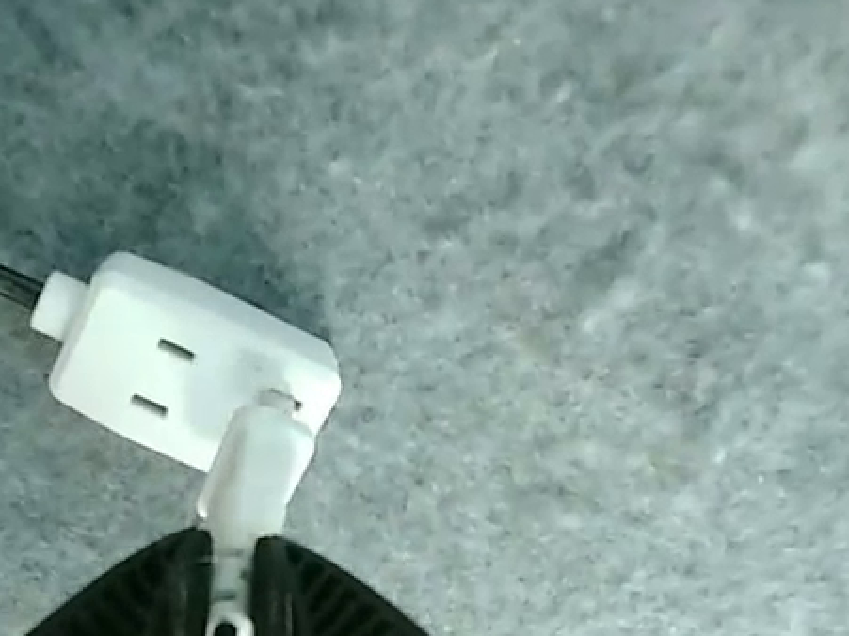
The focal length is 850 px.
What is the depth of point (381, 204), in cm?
15.3
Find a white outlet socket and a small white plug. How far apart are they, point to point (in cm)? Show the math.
White outlet socket: pixel (187, 364), depth ≈ 14.9 cm
Small white plug: pixel (256, 469), depth ≈ 13.0 cm
Difference in the image plane ≈ 2.1 cm
Depth difference = 14.9 - 13.0 = 1.9 cm
Straight-line distance = √(difference in the image plane² + depth difference²) = √(2.1² + 1.9²) = 2.8 cm
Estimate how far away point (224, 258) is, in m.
0.157
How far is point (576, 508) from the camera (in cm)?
17.9
